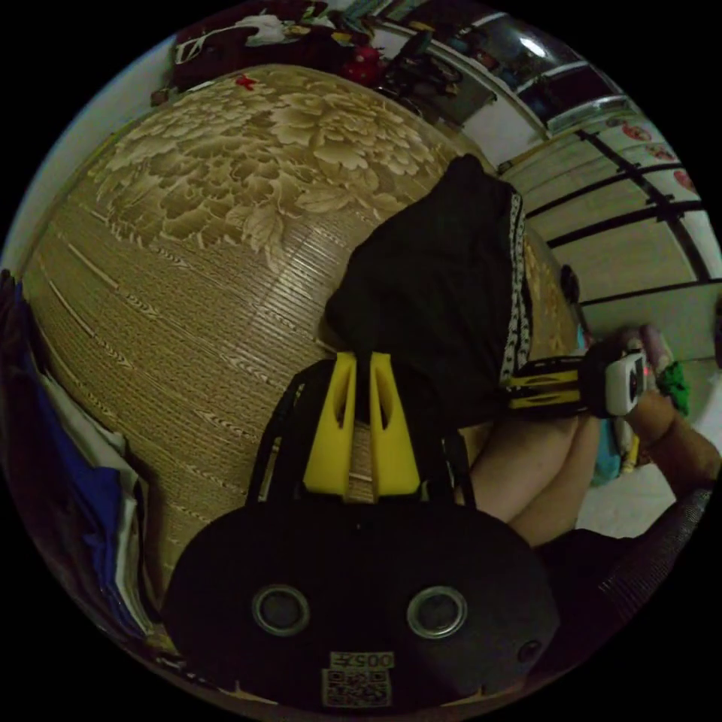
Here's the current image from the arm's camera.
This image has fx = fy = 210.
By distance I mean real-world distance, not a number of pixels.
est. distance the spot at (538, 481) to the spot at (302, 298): 58.7 cm.
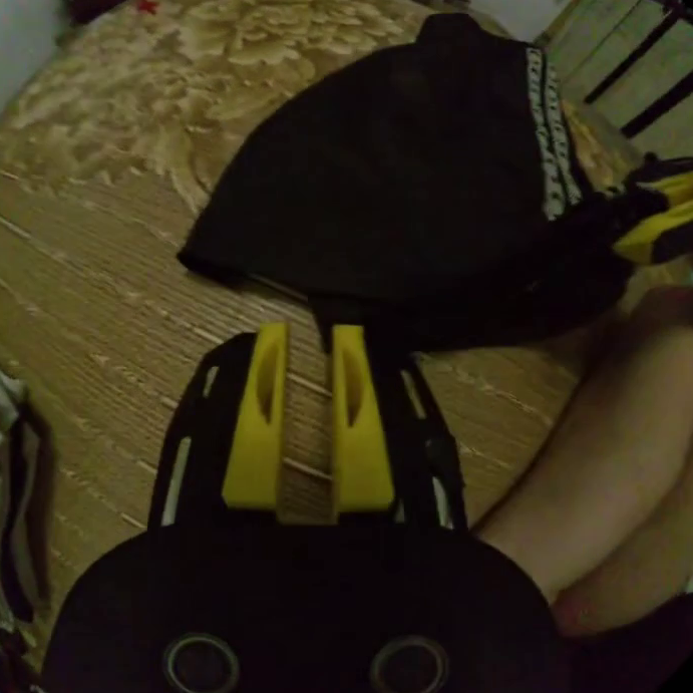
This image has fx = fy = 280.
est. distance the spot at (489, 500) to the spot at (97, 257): 58.3 cm.
